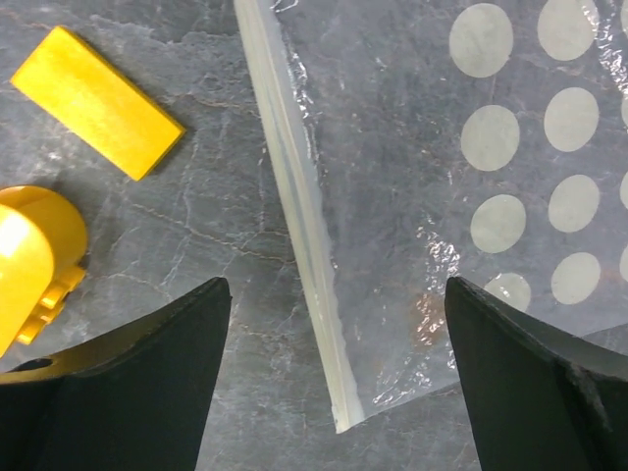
State the distance between the gripper fingertips and the zipper located at (x=306, y=196). Report lengths in inches. A rough figure will do.
Answer: About 2 in.
If the end effector travels 1 in straight along where it's pointed, does it stop short of the yellow block located at (x=94, y=103)? Reply YES or NO.
Answer: YES.
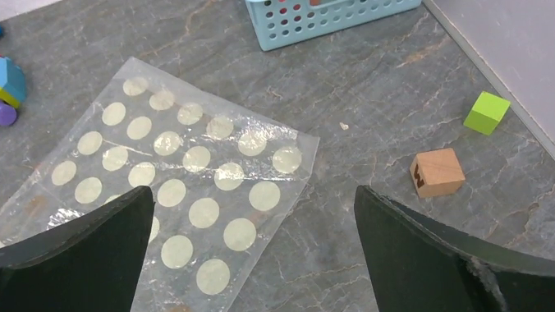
State the distance between the gripper fingertips and the wooden cube located at (x=436, y=172). Report lengths in inches. A rough figure will do.
Answer: About 8 in.
If the end effector travels 3 in straight along where it's pointed, does it stop short of the green cube located at (x=485, y=112)? Reply YES or NO.
Answer: YES.
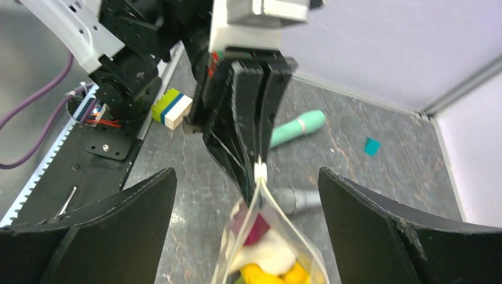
State the distance between the gripper fingertips and the bag located at (x=269, y=236). Report lengths in inches. A rough figure will do.
Answer: About 7 in.
